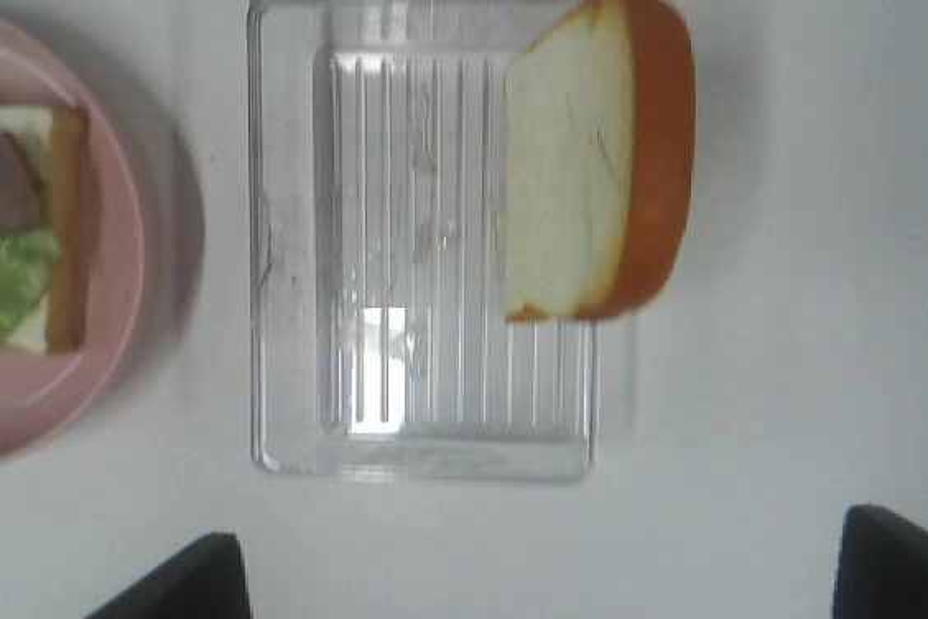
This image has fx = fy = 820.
A mislabeled point sits on the bread at (601, 94) although it was supposed to mark the sandwich at (41, 139). Is the mistake an offset to the left or right?
Answer: Right.
If you flipped this picture across its vertical axis, on which side of the bread at (601, 94) would the sandwich at (41, 139) be: left or right?
Answer: Right.
